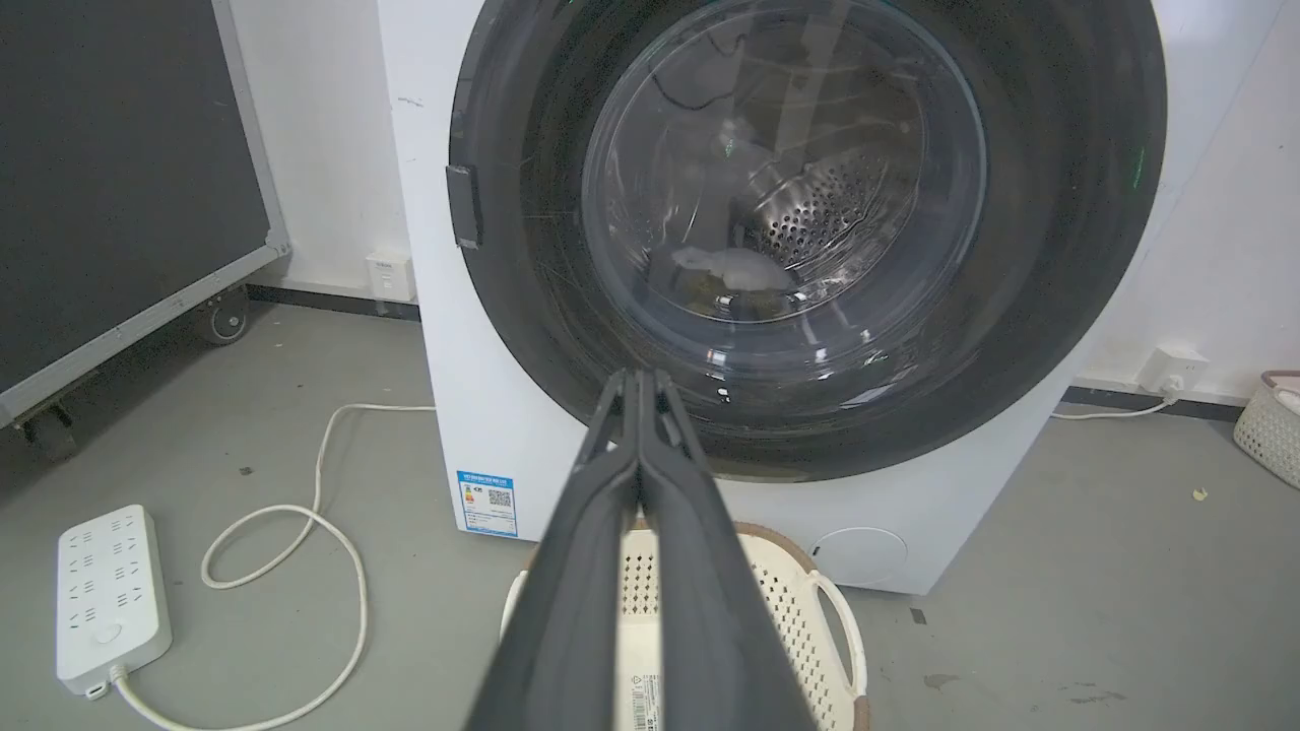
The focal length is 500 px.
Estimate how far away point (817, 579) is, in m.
0.488
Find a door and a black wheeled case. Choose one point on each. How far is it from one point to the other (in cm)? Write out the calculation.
Door: at (1056, 255), depth ~ 34.2 cm
Black wheeled case: at (122, 183), depth ~ 70.3 cm
Gap in the image plane ~ 109.2 cm
Depth gap = 70.3 - 34.2 = 36.1 cm
Distance = sqrt(gap in the image plane**2 + depth gap**2) = sqrt(109.2**2 + 36.1**2) = 115.0 cm
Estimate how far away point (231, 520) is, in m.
0.666
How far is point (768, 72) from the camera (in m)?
0.359
